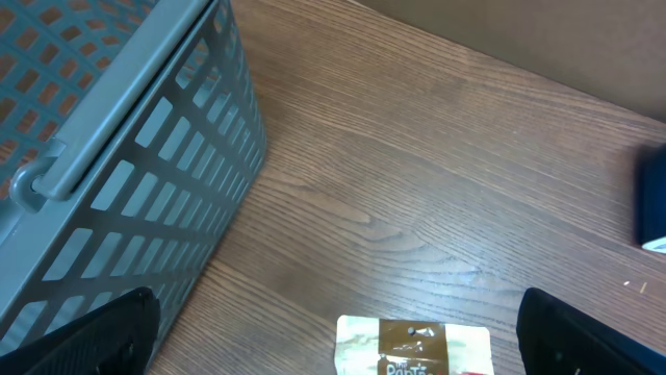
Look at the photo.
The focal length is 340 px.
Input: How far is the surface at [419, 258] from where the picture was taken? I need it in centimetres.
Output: 37.4 cm.
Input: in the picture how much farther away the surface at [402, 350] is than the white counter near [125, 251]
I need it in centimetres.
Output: This image doesn't seem to have a white counter in it.
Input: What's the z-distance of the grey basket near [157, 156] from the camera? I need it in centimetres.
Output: 18.0 cm.
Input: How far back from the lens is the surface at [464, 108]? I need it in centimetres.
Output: 41.6 cm.
